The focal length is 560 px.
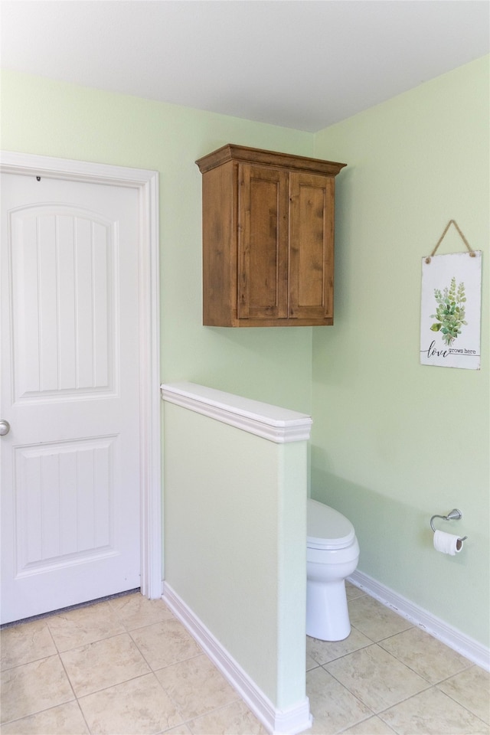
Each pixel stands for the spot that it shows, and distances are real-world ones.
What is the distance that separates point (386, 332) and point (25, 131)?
70.7 inches

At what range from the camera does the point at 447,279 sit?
2303mm

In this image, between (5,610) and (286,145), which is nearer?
(5,610)

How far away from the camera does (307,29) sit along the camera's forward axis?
194 cm

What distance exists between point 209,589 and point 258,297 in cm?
127

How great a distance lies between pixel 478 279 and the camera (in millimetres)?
2170

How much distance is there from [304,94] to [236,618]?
2224mm

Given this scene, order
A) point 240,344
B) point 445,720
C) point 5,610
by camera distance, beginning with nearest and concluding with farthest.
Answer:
point 445,720, point 5,610, point 240,344

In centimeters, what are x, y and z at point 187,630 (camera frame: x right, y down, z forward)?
(-25, 115, 244)

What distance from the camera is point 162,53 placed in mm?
2125

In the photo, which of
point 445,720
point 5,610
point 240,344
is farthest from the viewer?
point 240,344

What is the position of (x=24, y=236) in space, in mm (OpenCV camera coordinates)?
(-943, -560, 2395)

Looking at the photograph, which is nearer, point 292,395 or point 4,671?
point 4,671

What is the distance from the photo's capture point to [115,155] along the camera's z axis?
2506mm

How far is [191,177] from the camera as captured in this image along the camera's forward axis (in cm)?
270

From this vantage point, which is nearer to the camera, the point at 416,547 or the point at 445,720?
the point at 445,720

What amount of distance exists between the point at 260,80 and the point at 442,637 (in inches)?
97.3

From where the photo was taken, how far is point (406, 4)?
5.83 feet

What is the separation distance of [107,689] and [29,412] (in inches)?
45.5

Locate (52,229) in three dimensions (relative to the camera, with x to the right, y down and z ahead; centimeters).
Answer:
(-84, -60, 245)

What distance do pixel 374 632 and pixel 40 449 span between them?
1677 mm

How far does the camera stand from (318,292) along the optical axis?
2729 millimetres

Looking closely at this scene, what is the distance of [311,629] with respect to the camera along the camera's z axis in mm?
2400
